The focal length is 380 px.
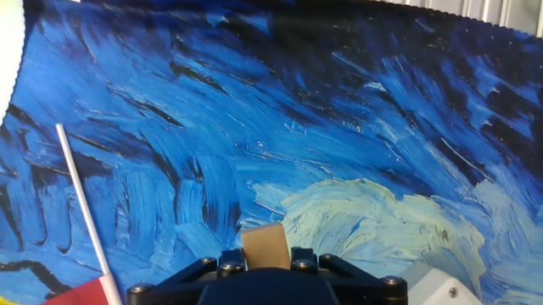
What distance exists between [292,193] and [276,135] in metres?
0.058

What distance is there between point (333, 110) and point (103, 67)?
22.8 centimetres

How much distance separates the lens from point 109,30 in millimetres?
378

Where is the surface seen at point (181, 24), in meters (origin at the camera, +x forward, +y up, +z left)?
(0.380, 0.123, 0.091)

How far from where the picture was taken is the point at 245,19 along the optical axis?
15.01 inches

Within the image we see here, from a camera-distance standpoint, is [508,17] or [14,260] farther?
[508,17]

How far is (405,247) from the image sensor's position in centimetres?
36.2

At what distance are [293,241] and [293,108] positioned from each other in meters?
0.128

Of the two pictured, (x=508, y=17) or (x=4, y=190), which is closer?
(x=4, y=190)

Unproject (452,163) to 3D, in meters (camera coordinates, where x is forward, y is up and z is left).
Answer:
(0.370, -0.014, -0.172)

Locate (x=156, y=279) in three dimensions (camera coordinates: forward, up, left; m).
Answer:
(0.356, -0.120, 0.109)

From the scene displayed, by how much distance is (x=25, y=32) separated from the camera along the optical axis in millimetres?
376

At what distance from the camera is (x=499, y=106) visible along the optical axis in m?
0.377

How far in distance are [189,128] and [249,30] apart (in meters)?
0.113

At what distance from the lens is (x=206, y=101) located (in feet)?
1.223

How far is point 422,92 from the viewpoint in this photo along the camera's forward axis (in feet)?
1.234

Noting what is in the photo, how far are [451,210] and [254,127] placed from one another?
203 mm

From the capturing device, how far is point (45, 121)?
0.368 m

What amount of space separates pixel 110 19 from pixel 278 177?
22.6 cm

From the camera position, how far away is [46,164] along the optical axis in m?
0.365
